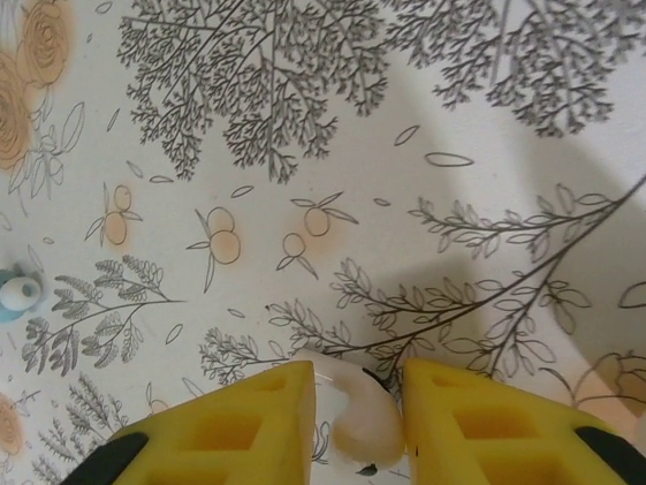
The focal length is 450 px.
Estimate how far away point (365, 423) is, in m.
0.092
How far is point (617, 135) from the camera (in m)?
0.070
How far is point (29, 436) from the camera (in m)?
0.193
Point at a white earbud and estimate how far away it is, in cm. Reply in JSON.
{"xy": [21, 292], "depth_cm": 16.6}
